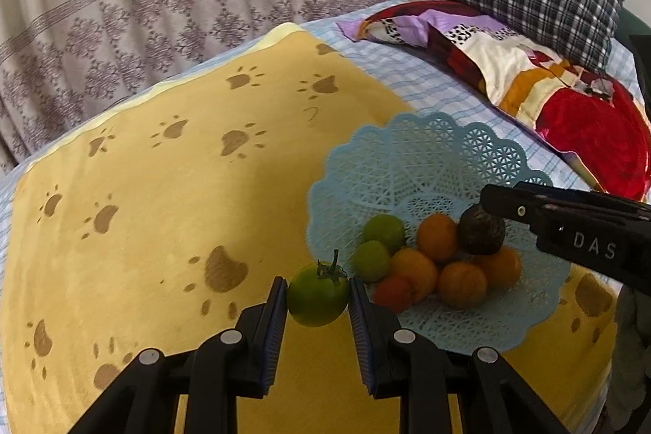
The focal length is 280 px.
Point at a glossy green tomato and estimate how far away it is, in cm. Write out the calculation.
Location: (318, 295)
Opposite edges: (305, 267), (336, 319)
Apparent span = √((336 - 305)² + (319 - 267)²) = 61 px
Physical span ≈ 2.6 cm
Distance from the camera = focal length × physical span / apparent span = 280 × 2.6 / 61 = 11.9 cm
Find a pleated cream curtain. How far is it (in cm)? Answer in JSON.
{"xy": [149, 30], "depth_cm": 56.0}
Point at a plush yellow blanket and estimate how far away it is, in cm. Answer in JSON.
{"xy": [140, 205], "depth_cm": 27.3}
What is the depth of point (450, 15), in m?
0.38
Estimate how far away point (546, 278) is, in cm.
15.3
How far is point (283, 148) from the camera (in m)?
0.30
